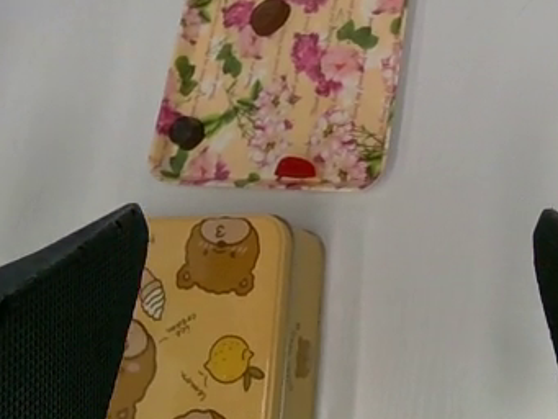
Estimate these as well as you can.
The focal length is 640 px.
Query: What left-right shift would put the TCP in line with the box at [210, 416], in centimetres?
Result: left: 8.2
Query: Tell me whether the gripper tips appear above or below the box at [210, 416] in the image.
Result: above
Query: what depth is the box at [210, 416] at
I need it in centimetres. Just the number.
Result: 38.8
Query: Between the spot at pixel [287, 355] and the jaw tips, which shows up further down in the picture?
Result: the spot at pixel [287, 355]
